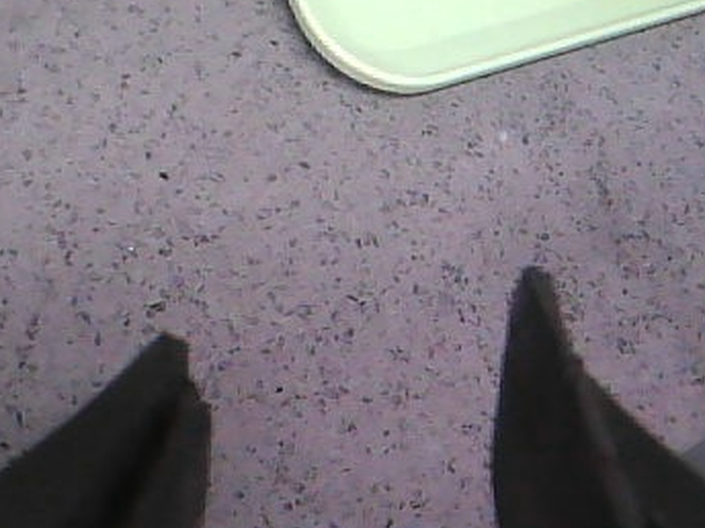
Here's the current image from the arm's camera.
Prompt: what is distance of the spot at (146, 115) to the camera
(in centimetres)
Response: The depth is 28.4 centimetres.

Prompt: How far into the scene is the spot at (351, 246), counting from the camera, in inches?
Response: Maybe 11.5 inches.

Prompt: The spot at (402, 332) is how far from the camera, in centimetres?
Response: Approximately 28.8 centimetres.

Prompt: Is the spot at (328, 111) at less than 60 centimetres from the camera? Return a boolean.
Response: True

